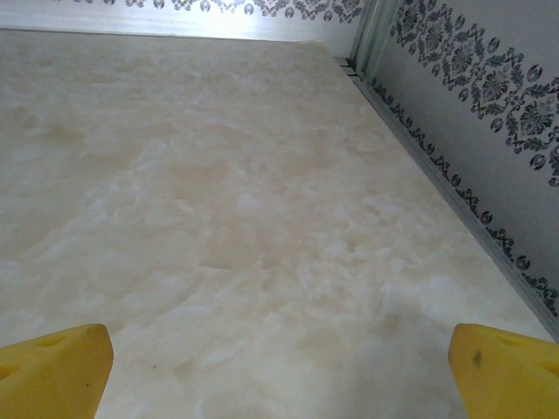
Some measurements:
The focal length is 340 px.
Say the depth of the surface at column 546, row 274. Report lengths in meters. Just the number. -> 0.31
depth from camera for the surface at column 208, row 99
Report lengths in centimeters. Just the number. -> 38
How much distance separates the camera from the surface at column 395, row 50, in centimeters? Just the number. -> 50
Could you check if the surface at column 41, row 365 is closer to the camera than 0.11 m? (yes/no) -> yes
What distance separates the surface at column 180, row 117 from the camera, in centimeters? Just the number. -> 35
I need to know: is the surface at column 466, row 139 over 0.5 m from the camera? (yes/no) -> no
